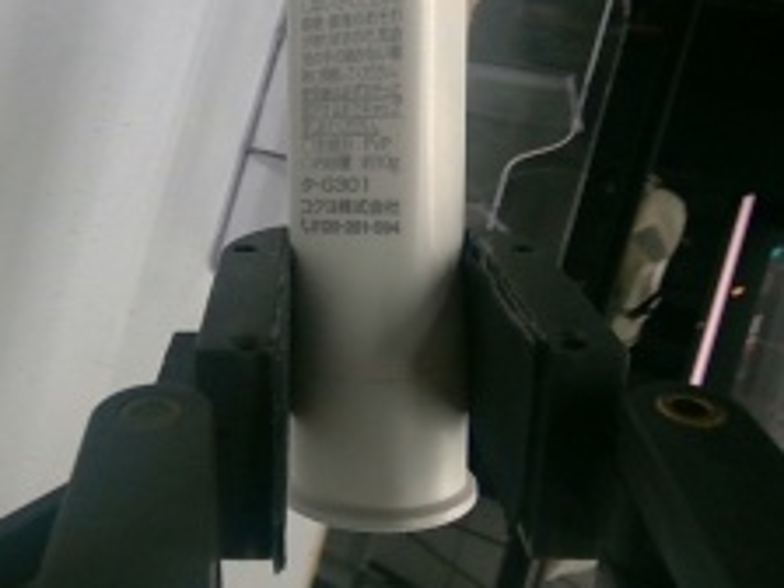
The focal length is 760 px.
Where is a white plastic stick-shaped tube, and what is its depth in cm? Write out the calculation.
Pixel: (376, 15)
Opposite edges: (293, 180), (464, 179)
Size in pixels = sqrt((464 - 293)^2 + (180 - 179)^2) = 171 px
Actual size: about 1.9 cm
Depth = focal length * actual size / size in pixels = 760 * 1.9 / 171 = 8.4 cm
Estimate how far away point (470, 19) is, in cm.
22.6
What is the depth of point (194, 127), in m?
0.224
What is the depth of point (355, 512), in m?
0.088
